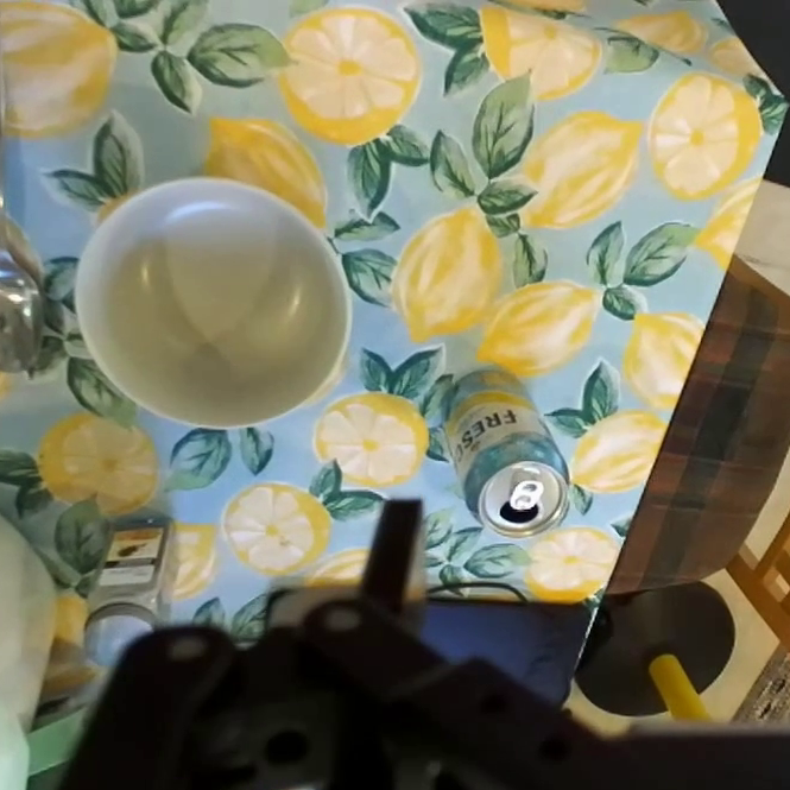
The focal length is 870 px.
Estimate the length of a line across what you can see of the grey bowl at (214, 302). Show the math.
Actual size ≈ 14.4 cm
Edge pixels: (77, 314), (349, 291)
Apparent size = √((349 - 77)² + (314 - 291)²) = 273 px
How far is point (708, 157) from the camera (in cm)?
56.4
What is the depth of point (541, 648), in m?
0.721
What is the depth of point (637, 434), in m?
0.652
